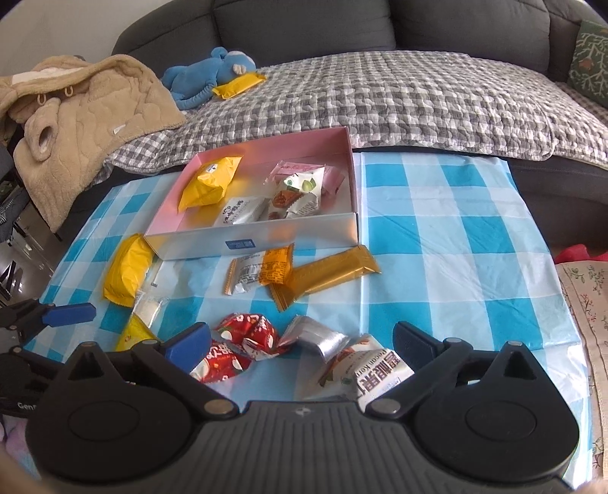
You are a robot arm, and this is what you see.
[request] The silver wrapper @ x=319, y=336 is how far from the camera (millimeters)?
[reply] 211
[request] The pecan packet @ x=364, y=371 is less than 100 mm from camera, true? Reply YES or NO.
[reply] NO
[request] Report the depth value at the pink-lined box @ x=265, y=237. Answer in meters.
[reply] 0.289
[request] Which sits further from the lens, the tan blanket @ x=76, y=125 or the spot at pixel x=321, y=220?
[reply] tan blanket @ x=76, y=125
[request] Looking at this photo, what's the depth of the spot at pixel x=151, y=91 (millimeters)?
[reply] 638
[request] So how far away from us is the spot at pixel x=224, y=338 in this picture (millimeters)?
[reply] 223
